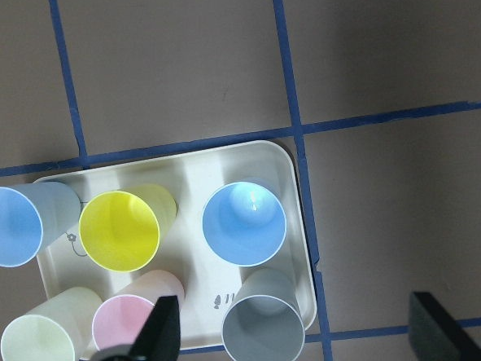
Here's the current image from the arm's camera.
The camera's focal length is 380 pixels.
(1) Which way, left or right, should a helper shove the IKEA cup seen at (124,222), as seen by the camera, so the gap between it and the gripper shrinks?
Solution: Right
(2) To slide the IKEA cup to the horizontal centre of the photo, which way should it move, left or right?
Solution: Right
